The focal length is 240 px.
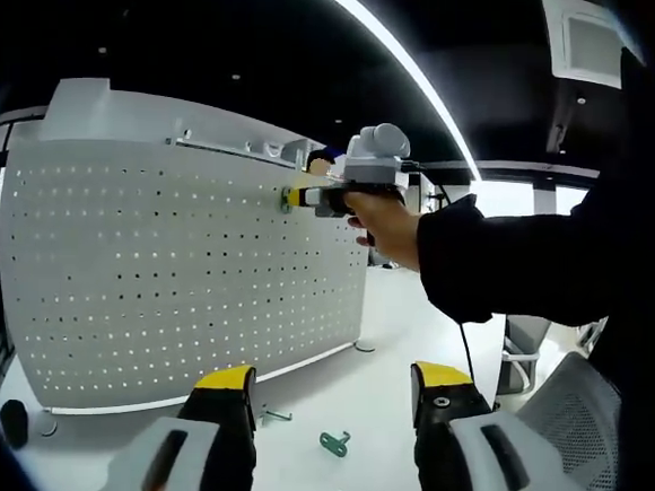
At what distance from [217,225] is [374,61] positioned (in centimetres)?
270.8

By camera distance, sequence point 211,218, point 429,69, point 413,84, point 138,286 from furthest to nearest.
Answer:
point 413,84, point 429,69, point 211,218, point 138,286

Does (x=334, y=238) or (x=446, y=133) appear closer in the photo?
(x=334, y=238)

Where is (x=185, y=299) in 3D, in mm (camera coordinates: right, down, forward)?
(-191, 71, 276)

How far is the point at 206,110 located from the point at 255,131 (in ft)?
2.569

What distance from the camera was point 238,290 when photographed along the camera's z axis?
336 mm

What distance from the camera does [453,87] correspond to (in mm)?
2201

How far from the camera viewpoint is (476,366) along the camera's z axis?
0.415 m

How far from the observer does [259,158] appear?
2.465 meters

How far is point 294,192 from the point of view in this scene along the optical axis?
0.344 meters

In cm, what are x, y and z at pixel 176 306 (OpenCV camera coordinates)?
(-20.2, 7.9, 26.6)

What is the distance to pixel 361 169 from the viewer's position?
0.854ft

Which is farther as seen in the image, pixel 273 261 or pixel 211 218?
pixel 273 261

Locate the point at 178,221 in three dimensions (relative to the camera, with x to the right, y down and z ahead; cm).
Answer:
(-19.0, -3.2, 26.4)

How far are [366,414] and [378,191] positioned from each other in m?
0.323

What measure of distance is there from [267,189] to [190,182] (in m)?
0.121

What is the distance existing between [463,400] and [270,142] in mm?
2977

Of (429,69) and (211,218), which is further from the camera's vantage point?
(429,69)

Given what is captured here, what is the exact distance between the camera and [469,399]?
66 mm

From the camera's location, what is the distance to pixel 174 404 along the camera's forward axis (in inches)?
9.69

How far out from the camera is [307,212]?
418 mm

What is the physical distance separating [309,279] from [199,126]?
282.5 centimetres

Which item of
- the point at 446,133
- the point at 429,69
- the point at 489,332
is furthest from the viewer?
the point at 446,133
